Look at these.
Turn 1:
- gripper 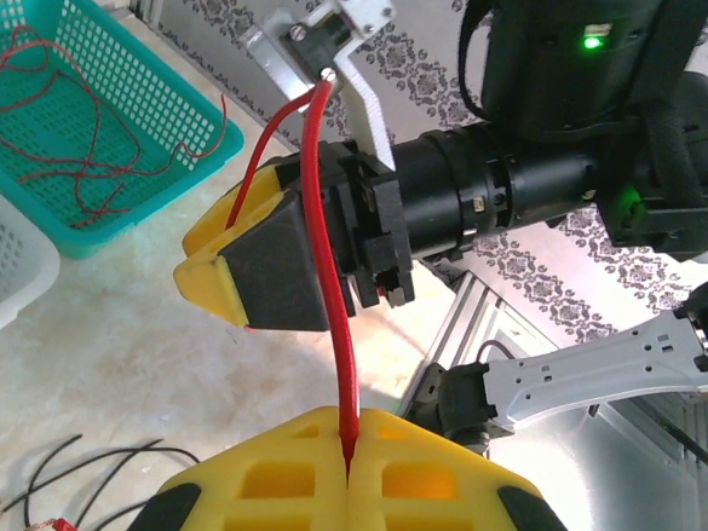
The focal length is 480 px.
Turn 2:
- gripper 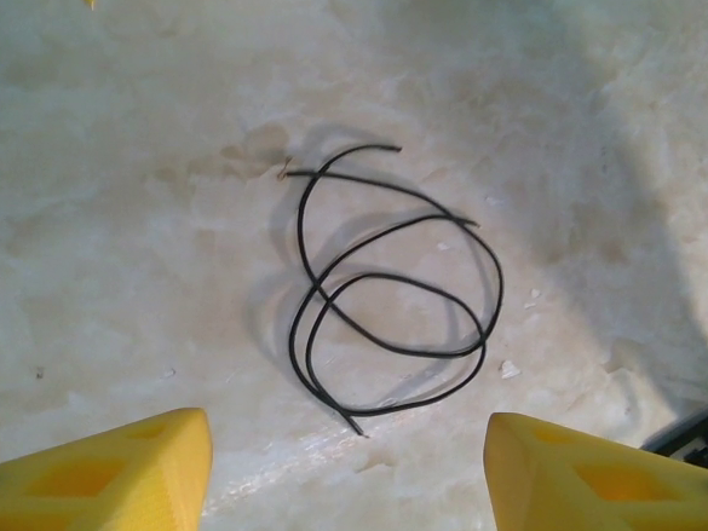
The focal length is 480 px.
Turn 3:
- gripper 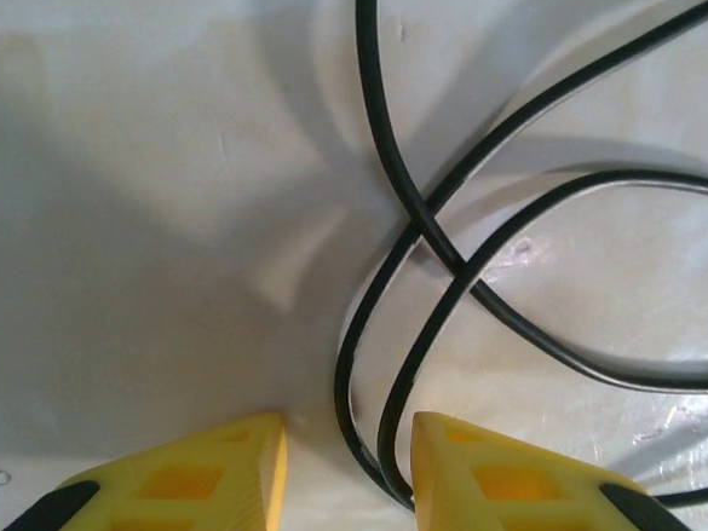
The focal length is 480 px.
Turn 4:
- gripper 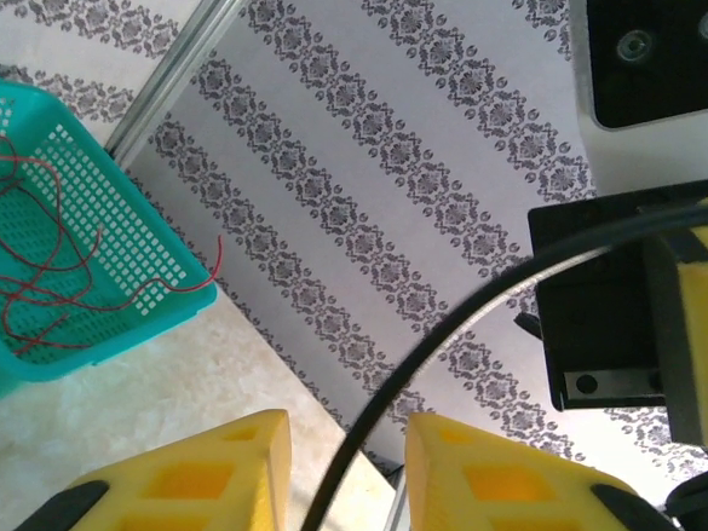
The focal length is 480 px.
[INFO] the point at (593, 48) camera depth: 128 mm
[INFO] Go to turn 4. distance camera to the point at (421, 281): 722 mm
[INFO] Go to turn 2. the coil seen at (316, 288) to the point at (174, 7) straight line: 170 mm
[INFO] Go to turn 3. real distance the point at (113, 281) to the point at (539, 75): 79 mm
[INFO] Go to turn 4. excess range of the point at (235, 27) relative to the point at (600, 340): 582 mm
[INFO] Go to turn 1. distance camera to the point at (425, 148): 218 mm
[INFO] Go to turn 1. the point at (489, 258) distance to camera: 805 mm
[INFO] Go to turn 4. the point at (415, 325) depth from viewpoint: 739 mm
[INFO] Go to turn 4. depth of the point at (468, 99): 650 mm
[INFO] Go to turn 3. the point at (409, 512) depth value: 106 mm
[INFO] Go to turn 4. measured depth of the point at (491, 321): 702 mm
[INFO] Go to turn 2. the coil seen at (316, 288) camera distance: 272 mm
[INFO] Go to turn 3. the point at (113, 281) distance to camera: 78 mm
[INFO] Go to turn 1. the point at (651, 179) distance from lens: 204 mm
